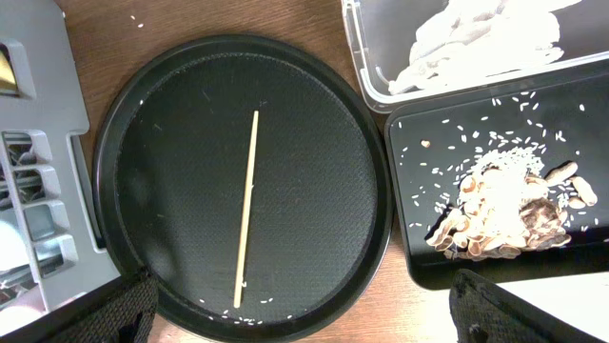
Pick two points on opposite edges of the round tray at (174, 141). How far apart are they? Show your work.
Actual size: about 35.7 cm
Opposite edges: (94, 190), (388, 185)
Size in pixels = sqrt((388 - 94)^2 + (190 - 185)^2) = 294 px
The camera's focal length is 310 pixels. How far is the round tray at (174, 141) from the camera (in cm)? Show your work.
Depth = focal length * actual size / size in pixels = 310 * 35.7 / 294 = 37.6 cm
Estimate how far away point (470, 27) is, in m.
0.282
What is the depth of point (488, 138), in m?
0.317
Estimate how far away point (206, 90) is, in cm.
36.2
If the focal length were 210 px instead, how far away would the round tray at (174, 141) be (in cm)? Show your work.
Depth = focal length * actual size / size in pixels = 210 * 35.7 / 294 = 25.5 cm
